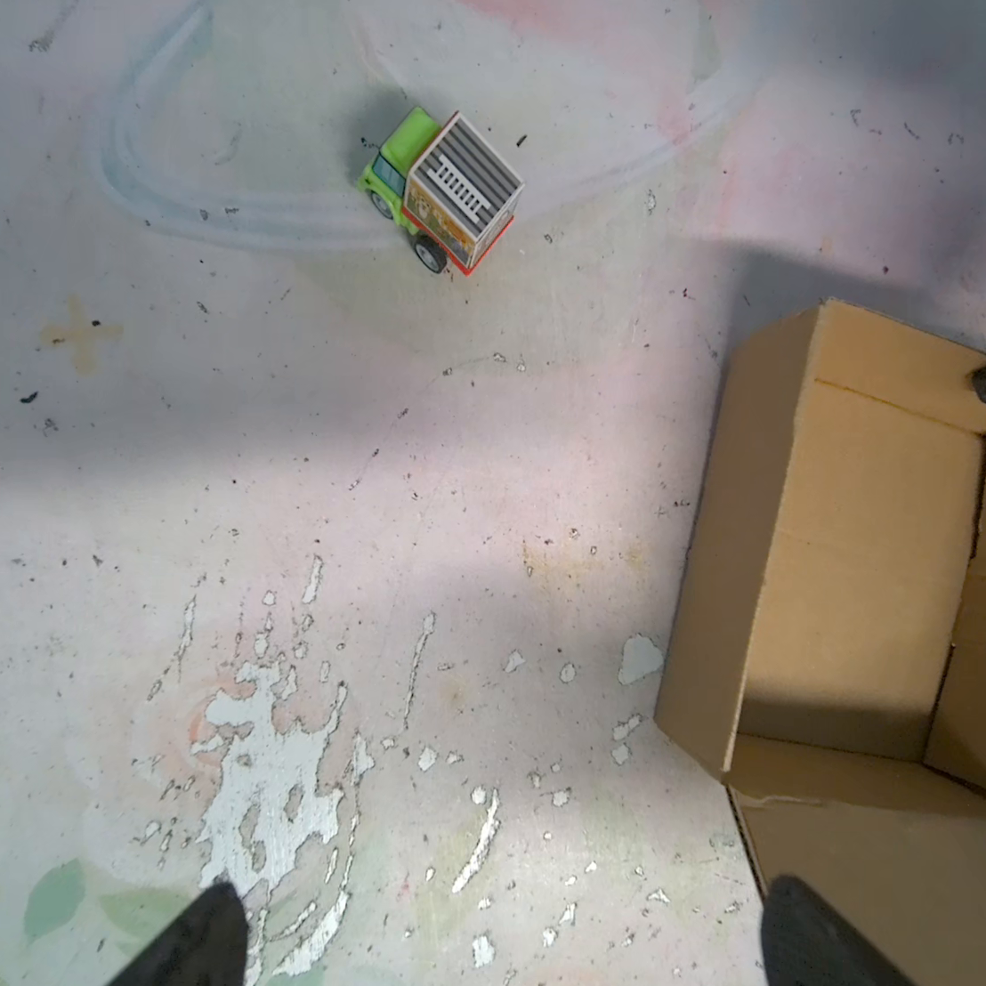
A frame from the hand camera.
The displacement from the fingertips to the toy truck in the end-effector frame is 0.017 m left, 0.102 m up and 0.158 m forward.
